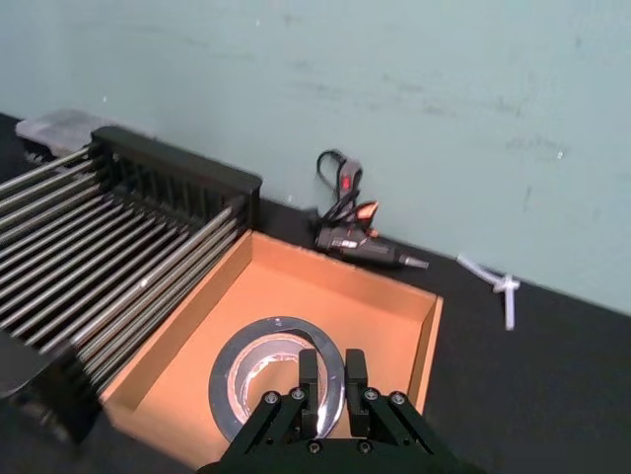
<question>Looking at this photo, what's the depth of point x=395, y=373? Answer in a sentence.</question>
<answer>From where the picture was taken, point x=395, y=373 is about 13.0 inches away.</answer>
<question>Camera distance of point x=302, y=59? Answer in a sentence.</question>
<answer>The distance from the camera to point x=302, y=59 comes out to 15.5 inches.</answer>
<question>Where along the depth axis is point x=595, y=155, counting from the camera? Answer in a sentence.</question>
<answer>From the look of it, point x=595, y=155 is 13.4 inches from the camera.</answer>
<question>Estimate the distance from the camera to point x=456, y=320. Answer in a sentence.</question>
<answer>The distance from the camera to point x=456, y=320 comes out to 15.2 inches.</answer>
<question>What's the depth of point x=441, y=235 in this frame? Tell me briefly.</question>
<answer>The z-distance from the camera to point x=441, y=235 is 17.6 inches.</answer>
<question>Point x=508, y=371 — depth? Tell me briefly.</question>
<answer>Point x=508, y=371 sits 13.6 inches from the camera.</answer>
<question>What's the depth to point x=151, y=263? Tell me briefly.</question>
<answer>Point x=151, y=263 has a depth from the camera of 15.2 inches.</answer>
